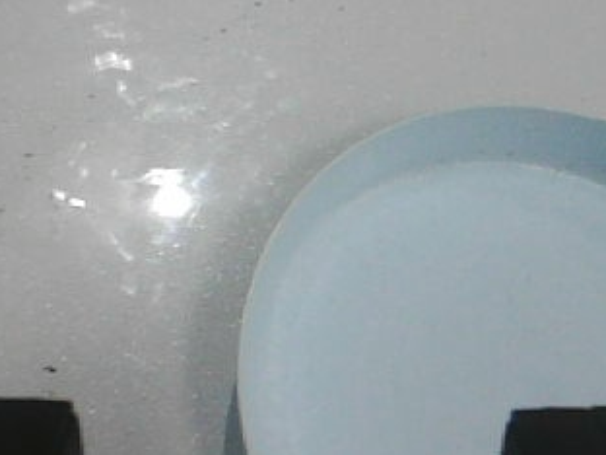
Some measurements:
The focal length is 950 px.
Find the distance between the plate at column 437, row 315 and point column 249, row 61. (in cm)
11.1 cm
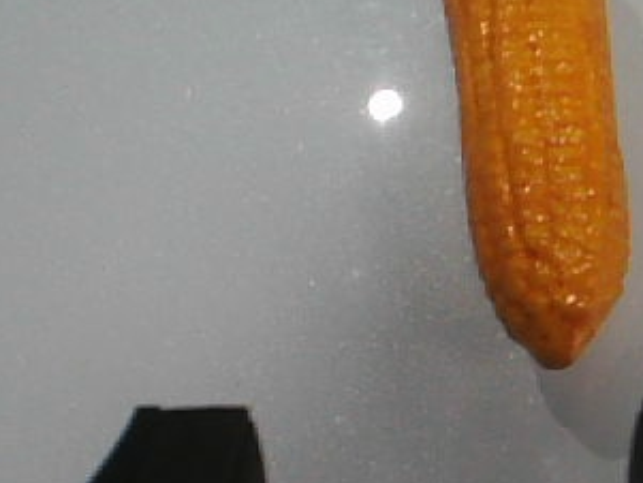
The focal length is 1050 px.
Find the distance between the corn at column 537, row 105 and point column 131, row 392. (in cm)
13.6 cm
